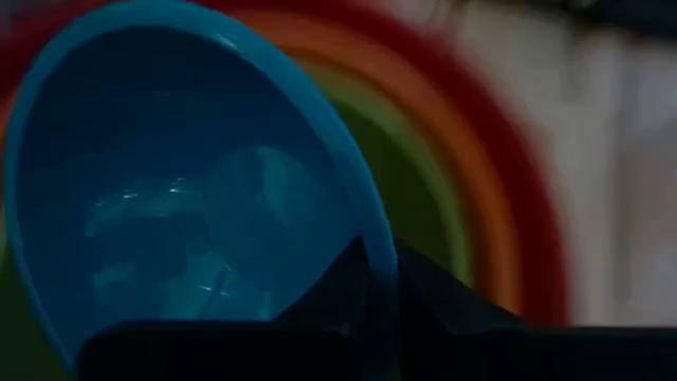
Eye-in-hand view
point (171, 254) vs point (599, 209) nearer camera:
point (171, 254)
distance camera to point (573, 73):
0.31 m
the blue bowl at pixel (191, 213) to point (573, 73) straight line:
0.35 m
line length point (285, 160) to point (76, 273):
0.10 m
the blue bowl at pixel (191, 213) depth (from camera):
0.14 m
